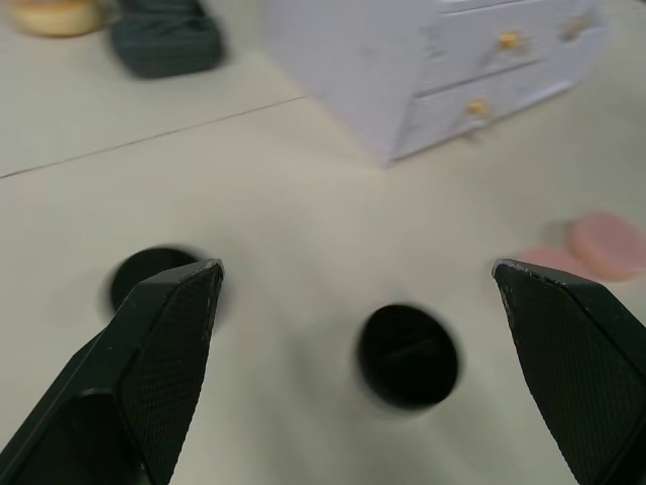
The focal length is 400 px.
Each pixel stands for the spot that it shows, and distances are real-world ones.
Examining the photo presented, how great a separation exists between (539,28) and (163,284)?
337mm

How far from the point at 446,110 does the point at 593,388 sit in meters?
0.268

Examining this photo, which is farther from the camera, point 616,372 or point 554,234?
point 554,234

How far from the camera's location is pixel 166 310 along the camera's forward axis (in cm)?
6.8

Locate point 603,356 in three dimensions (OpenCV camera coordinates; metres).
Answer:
(0.045, 0.019, 0.063)

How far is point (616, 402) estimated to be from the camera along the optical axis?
6.0 centimetres

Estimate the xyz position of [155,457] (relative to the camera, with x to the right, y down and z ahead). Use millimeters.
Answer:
(-27, 35, 64)

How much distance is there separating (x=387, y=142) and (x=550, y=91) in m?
0.215

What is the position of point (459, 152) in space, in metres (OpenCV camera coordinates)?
(0.123, -0.080, 0.355)

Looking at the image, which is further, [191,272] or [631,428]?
[191,272]

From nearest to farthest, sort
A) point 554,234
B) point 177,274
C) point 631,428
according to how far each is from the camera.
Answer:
point 631,428
point 177,274
point 554,234

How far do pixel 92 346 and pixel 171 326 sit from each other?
1.3 centimetres

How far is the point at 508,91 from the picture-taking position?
1.090 ft

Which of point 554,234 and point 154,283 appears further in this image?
point 554,234

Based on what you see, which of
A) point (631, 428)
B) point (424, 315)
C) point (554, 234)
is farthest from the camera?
point (554, 234)

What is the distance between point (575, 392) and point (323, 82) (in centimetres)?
31.7

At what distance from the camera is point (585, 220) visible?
0.996ft

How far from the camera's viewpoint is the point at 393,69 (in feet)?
0.882

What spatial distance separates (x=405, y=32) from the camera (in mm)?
249

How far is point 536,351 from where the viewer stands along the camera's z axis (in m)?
0.083

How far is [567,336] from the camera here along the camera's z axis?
0.236 ft

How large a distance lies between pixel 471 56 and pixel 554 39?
4.24 inches

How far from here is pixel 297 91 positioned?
0.379 metres
